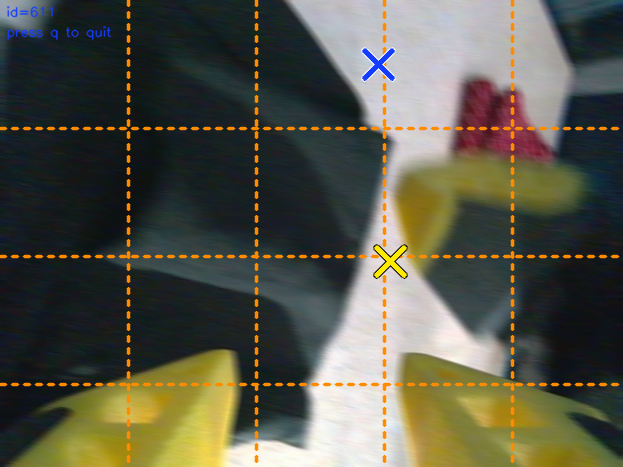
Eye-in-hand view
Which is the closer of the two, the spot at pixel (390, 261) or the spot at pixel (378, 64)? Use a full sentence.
Of the spot at pixel (390, 261) and the spot at pixel (378, 64), nearest the camera position is the spot at pixel (378, 64).
